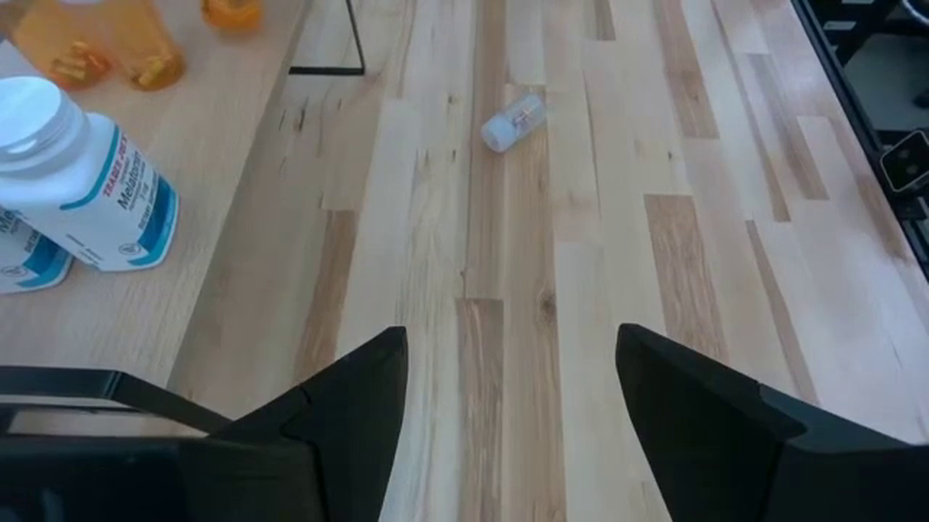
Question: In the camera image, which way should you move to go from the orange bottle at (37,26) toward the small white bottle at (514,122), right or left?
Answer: Right.

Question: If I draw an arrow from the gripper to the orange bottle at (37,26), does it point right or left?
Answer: Left.

